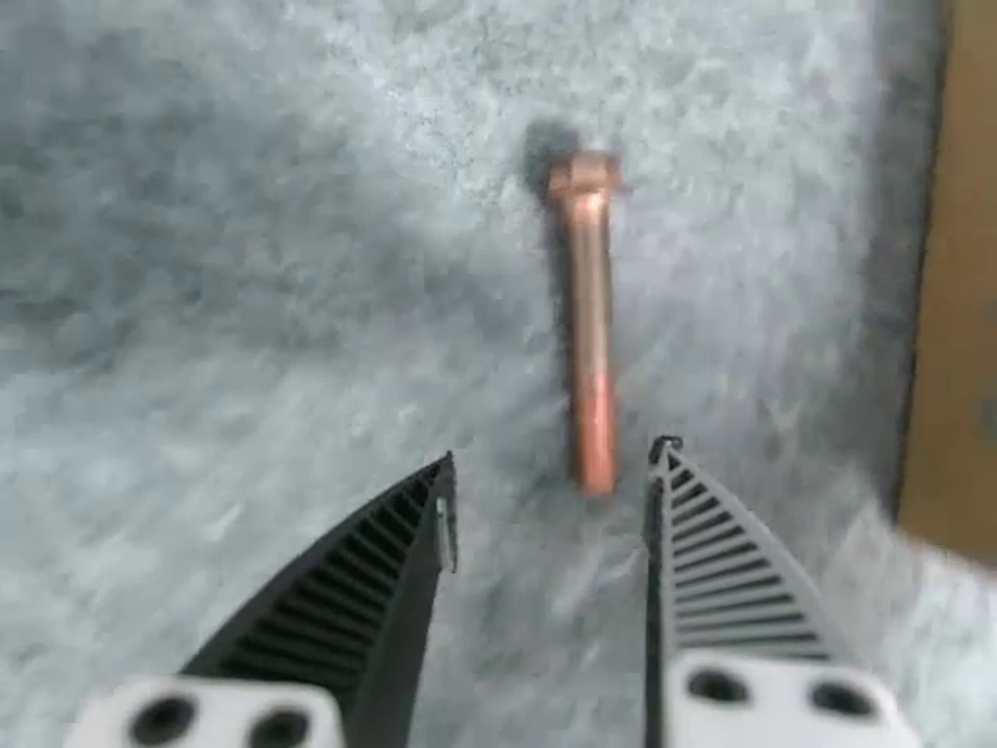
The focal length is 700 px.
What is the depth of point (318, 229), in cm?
15.7
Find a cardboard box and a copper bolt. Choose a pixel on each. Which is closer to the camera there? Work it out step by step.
Cardboard box: pixel (951, 463), depth ≈ 18.5 cm
Copper bolt: pixel (583, 183), depth ≈ 15.7 cm
Comparison: 15.7 < 18.5
Closer to the camera: copper bolt
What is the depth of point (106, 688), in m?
0.148
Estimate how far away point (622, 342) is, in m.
0.176
